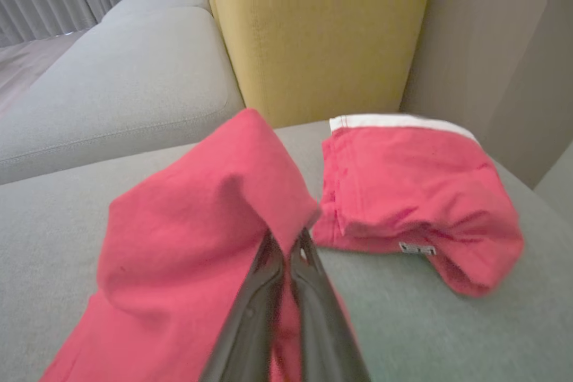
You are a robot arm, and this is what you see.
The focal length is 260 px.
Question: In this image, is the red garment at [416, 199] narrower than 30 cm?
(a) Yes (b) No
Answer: a

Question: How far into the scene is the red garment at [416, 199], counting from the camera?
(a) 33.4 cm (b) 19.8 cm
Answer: b

